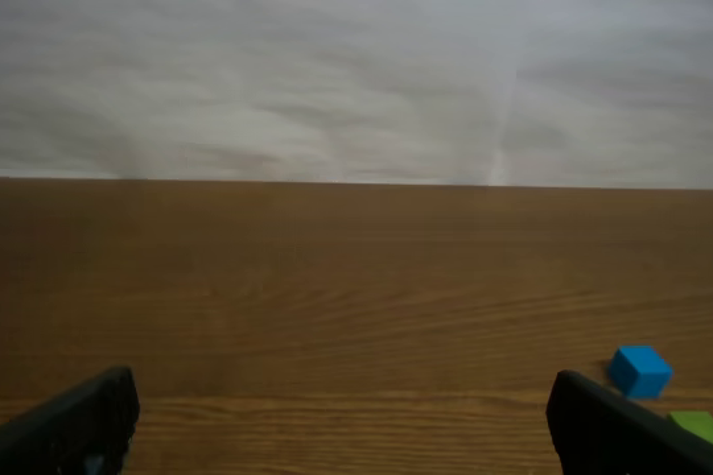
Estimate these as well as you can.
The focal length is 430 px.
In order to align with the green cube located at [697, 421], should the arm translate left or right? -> Right, I think.
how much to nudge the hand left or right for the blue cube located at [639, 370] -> 0.207 meters to the right, approximately.
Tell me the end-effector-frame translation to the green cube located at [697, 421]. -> It's 0.224 meters to the right, 0.153 meters down and 0.136 meters forward.
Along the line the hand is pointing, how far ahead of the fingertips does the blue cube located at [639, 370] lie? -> Approximately 0.175 meters.
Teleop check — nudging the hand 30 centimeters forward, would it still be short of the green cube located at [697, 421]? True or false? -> false
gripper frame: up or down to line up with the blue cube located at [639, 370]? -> For pointing at the blue cube located at [639, 370], the required vertical shift in the gripper's frame is down.
